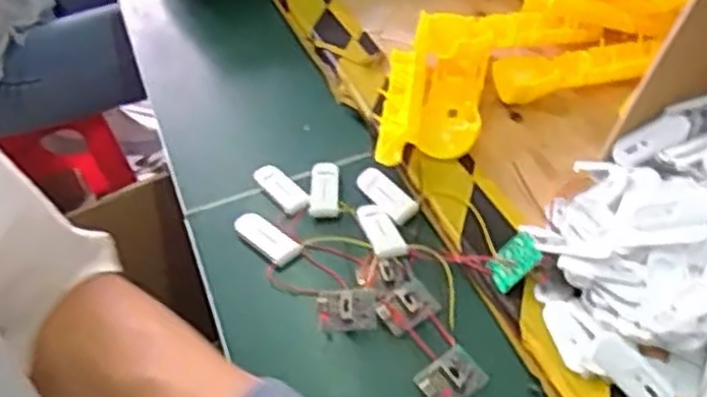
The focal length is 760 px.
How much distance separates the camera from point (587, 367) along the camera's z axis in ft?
1.351

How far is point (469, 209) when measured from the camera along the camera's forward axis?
0.529 meters

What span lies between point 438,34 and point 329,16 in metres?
0.184

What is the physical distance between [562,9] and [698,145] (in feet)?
0.782

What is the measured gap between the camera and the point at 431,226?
537mm

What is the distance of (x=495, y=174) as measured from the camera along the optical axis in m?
0.551

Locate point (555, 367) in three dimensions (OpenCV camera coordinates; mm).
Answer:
(113, 95, 427)

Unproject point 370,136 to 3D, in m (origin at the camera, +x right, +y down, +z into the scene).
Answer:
(0.014, -0.050, 0.622)

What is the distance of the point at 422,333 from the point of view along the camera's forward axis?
477 mm

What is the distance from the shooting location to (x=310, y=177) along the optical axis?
60.0 cm

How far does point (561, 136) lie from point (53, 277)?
37.4cm

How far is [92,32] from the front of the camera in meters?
1.232

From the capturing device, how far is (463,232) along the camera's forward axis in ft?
1.698

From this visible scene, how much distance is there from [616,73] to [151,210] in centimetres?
56.4

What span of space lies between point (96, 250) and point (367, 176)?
0.213m

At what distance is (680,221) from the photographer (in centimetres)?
43.7

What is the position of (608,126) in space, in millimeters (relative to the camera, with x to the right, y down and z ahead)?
(193, -54, 571)

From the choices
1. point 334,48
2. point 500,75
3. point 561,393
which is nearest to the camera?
point 561,393

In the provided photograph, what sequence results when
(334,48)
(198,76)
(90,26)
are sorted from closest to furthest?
(334,48) < (198,76) < (90,26)

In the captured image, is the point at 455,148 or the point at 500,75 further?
the point at 500,75

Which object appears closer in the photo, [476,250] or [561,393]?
[561,393]

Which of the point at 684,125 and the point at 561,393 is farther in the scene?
the point at 684,125

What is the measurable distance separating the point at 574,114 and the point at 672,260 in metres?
0.201
